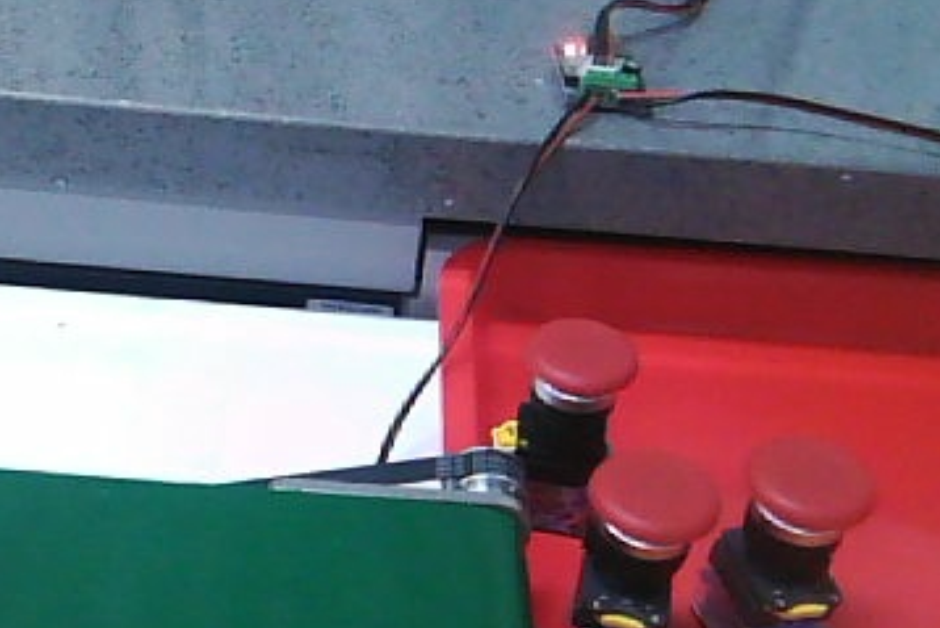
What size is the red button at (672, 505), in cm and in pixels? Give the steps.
Actual size ≈ 3.8 cm
Endpoints: (596, 467), (713, 526)
Size in the image = √((713 − 596)² + (526 − 467)²) = 131 px
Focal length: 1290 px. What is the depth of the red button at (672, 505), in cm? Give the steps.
Depth = focal length × actual size ÷ size in the image = 1290 × 3.8 ÷ 131 = 37.4 cm
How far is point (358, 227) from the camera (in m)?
0.553
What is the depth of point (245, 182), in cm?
52.5
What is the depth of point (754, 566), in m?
0.409
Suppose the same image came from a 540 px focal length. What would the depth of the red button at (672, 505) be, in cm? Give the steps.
Depth = focal length × actual size ÷ size in the image = 540 × 3.8 ÷ 131 = 15.7 cm
